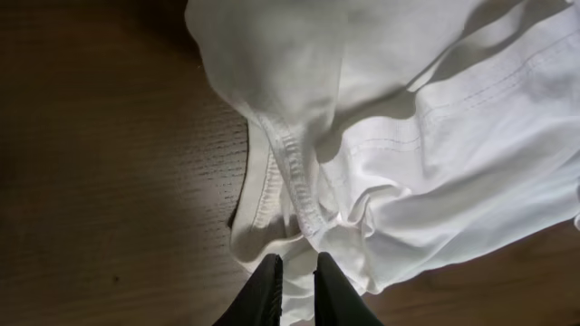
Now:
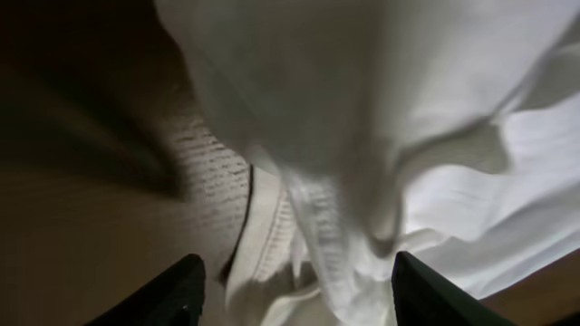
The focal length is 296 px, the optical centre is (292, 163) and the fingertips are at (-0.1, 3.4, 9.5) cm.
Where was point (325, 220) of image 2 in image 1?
[294, 160]
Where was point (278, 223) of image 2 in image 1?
[269, 177]
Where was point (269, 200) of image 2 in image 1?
[261, 157]
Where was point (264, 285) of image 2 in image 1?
[261, 231]
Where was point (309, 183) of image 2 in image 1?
[280, 130]
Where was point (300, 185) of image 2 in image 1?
[275, 133]
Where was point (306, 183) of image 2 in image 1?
[278, 131]
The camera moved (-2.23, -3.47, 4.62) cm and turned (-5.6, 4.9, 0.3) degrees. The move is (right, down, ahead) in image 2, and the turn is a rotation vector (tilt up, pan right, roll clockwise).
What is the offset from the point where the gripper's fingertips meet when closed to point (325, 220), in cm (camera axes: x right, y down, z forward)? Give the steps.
Same point in image 1: (294, 160)
Lens distortion: small
Corrected for the turn = (294, 160) rotated by (5.6, -4.9, -0.3) degrees = (268, 131)
Shift in y = 131 - 220 = -89 px
Pixels from centre = 131 - 163 = -32 px
Depth = (focal length × move down - pixels from centre × move ahead) / shift = (296 × (-3.47) - (-32) × 4.62) / (-89) = (-1027.12 - (-147.84)) / (-89) = -879.28 / (-89) = 9.9 cm
Right of the camera = (x - centre x) × depth / focal length = (325 - 292) × 9.9 / 296 = 1.1 cm
Down from the camera = (y - centre y) × depth / focal length = (220 - 163) × 9.9 / 296 = 1.9 cm
Offset = (right, down, depth) - fingertips = (1.1, 1.9, 9.9) - (-0.1, 3.4, 9.5) = (1.2, -1.5, 0.4) cm
Between the fingers? maybe
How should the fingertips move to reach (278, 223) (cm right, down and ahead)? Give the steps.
Same point in image 1: (269, 177)
Lens distortion: small
Corrected for the turn = (269, 177) rotated by (5.6, -4.9, -0.3) degrees = (243, 148)
Shift in y = 148 - 223 = -75 px
Pixels from centre = 148 - 163 = -15 px
Depth = (focal length × move down - pixels from centre × move ahead) / shift = (296 × (-3.47) - (-15) × 4.62) / (-75) = (-1027.12 - (-69.3)) / (-75) = -957.82 / (-75) = 12.8 cm
Right of the camera = (x - centre x) × depth / focal length = (278 - 292) × 12.8 / 296 = -0.6 cm
Down from the camera = (y - centre y) × depth / focal length = (223 - 163) × 12.8 / 296 = 2.6 cm
Offset = (right, down, depth) - fingertips = (-0.6, 2.6, 12.8) - (-0.1, 3.4, 9.5) = (-0.5, -0.8, 3.3) cm
Between the fingers? no
